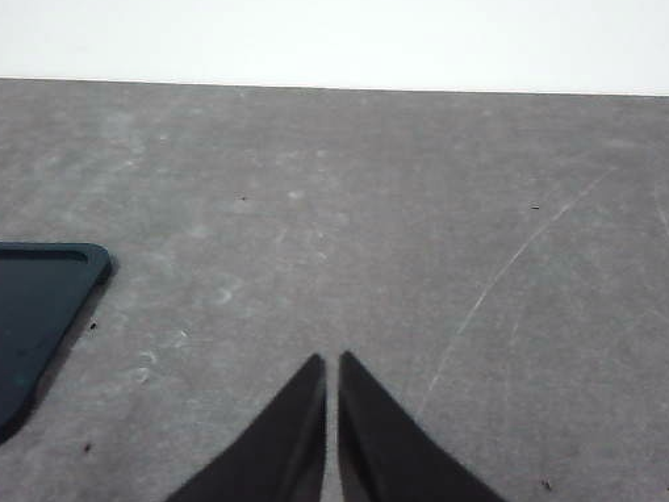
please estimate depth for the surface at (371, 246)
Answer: The surface at (371, 246) sits about 39.8 centimeters away.
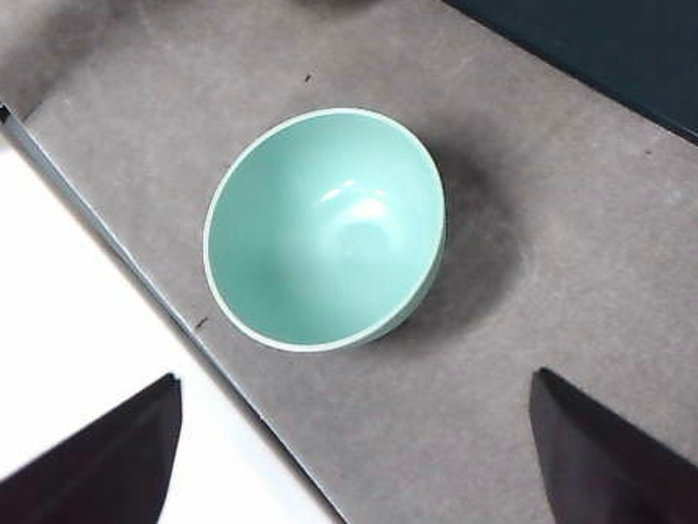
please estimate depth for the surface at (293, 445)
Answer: The surface at (293, 445) sits about 35.7 centimeters away.
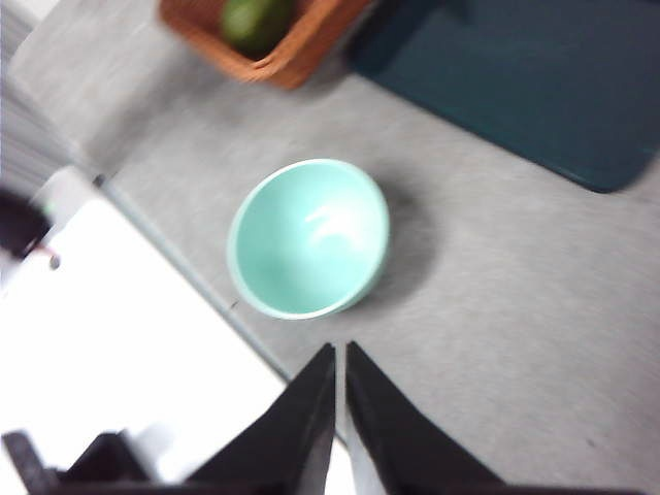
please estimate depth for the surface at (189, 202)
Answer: The surface at (189, 202) sits about 45.0 centimeters away.
